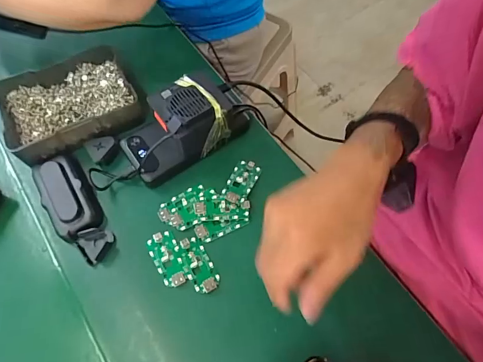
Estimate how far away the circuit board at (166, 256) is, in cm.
38.2
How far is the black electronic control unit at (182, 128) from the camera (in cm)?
41.1
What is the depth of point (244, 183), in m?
0.416
